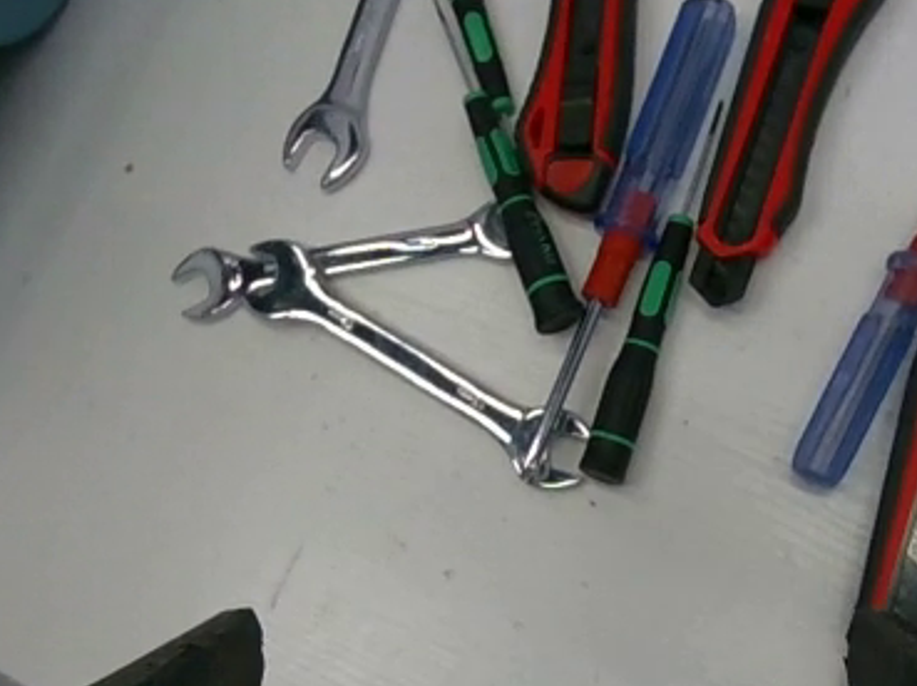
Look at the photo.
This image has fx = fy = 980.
Q1. fingertips to the screwdriver at <915, 279>, forward component along the tool axis only?
1) 3 inches
2) 5 inches
3) 7 inches
A1. 3

Q2. Is the silver wrench at <336, 120> further left than the gripper is?
1) Yes
2) No
A2. 1

Q3. The silver wrench at <336, 120>: still ahead of the fingertips after they advance 20 inches in the direction they face?
1) No
2) Yes
A3. 1

Q4. is the screwdriver at <915, 279> on the gripper's right side
1) Yes
2) No
A4. 1

